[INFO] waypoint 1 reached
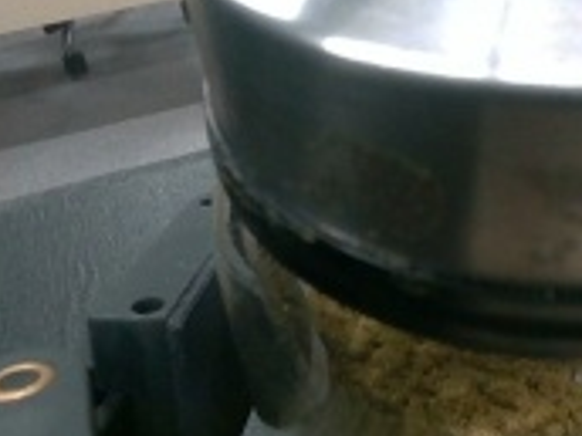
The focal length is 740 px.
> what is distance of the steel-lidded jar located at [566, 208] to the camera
5 cm
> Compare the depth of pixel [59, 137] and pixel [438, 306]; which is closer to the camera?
pixel [438, 306]
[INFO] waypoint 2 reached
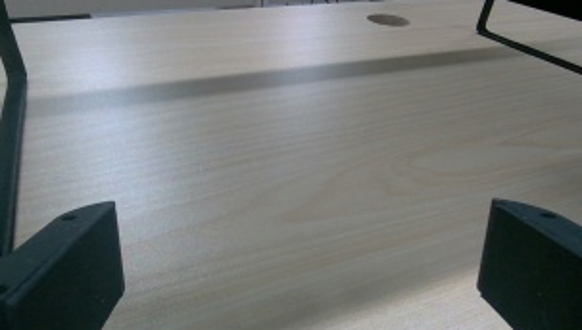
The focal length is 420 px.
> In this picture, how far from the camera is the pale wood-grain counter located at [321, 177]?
28 cm
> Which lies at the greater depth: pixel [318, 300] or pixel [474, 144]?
pixel [474, 144]
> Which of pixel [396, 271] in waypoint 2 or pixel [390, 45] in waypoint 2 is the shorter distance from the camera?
pixel [396, 271] in waypoint 2
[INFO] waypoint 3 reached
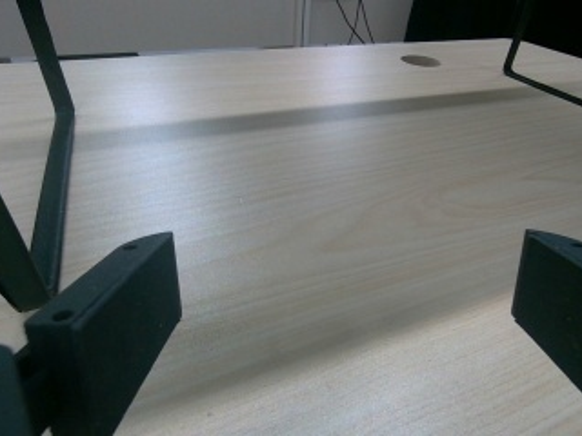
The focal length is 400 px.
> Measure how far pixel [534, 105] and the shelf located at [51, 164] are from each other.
51 cm
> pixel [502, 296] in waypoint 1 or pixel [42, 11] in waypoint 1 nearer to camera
pixel [502, 296] in waypoint 1
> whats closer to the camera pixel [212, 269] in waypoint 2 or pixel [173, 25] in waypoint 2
pixel [212, 269] in waypoint 2
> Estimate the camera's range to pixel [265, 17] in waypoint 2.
60 cm
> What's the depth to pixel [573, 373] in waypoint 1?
6 cm
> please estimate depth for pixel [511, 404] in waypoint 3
16 cm
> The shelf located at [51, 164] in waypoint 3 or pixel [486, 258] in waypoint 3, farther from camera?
the shelf located at [51, 164] in waypoint 3
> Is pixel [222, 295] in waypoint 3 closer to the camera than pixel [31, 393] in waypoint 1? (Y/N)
N
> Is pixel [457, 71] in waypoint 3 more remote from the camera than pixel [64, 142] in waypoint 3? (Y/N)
Y
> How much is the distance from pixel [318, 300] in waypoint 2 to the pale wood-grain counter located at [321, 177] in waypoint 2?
10 cm
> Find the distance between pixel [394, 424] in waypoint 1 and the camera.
7 cm
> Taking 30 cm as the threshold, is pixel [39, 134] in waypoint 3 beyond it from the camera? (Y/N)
Y
